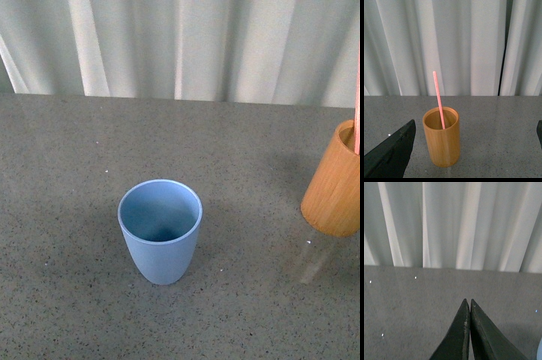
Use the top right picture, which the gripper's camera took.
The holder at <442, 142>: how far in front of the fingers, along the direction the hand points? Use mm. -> 141mm
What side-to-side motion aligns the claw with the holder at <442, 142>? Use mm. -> left by 49mm
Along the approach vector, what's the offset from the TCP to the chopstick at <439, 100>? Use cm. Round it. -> 22cm
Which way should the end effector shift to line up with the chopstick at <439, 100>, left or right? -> left
